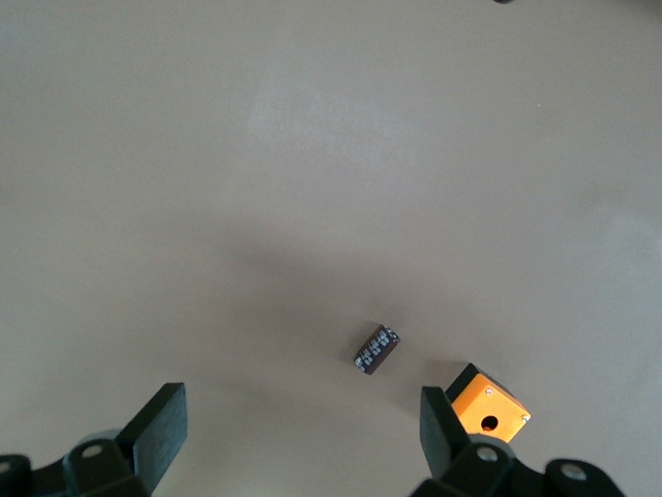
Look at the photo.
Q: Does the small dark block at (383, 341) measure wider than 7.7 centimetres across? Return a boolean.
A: false
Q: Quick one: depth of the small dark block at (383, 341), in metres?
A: 0.508 metres
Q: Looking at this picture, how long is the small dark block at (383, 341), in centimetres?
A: 6.5 centimetres
